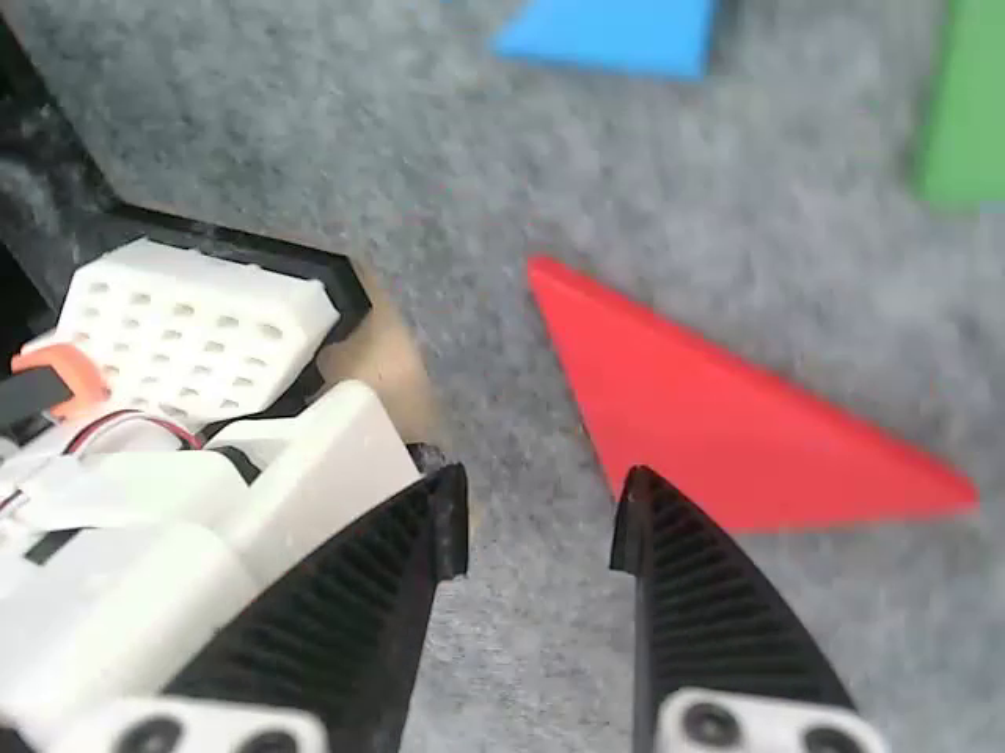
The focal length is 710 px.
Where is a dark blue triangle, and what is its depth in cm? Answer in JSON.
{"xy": [654, 38], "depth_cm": 11.0}
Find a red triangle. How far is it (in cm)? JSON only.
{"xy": [756, 447], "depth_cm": 14.8}
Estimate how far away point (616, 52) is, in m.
0.113
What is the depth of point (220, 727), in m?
0.071
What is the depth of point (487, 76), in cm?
12.7
